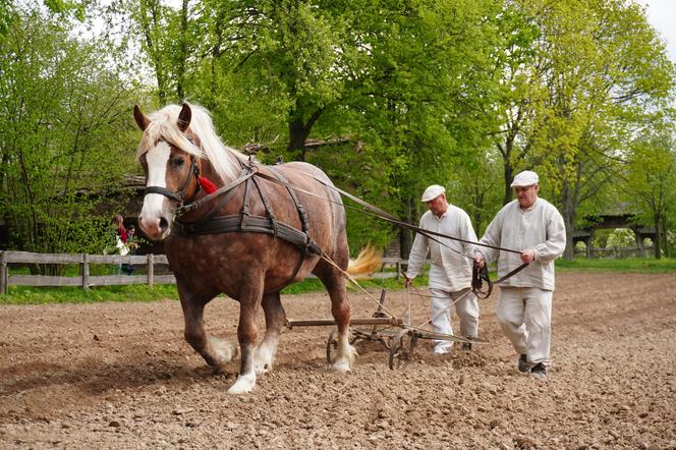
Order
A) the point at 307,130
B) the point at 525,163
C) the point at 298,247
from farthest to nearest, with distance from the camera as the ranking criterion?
the point at 525,163 > the point at 307,130 > the point at 298,247

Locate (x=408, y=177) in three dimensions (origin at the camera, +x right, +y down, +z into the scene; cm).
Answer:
(210, -140, 2177)

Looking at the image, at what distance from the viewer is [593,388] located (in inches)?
243

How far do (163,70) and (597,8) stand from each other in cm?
2206

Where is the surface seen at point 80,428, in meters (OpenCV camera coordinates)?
(-1.60, 1.26, 4.56)

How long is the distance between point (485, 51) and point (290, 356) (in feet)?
53.1

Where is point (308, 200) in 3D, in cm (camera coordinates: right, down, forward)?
(-27, -23, 684)

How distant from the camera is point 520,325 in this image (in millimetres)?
7227

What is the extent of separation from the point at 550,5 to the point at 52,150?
20370 mm

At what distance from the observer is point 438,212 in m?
8.64

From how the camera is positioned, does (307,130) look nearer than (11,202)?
No

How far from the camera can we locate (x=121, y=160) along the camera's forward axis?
16.3 metres

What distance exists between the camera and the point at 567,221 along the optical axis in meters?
37.0

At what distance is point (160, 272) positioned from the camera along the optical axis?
23.9m

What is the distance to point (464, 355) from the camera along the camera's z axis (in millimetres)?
7863

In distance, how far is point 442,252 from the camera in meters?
8.57

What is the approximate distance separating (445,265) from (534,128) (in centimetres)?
1946

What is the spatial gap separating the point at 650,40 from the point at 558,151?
978 centimetres

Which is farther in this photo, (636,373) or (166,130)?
(636,373)

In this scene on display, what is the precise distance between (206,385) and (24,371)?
176cm

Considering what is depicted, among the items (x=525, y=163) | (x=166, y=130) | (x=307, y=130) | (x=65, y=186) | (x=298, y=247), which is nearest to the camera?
(x=166, y=130)

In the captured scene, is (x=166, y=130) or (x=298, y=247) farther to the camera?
(x=298, y=247)

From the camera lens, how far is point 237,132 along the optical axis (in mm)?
18625
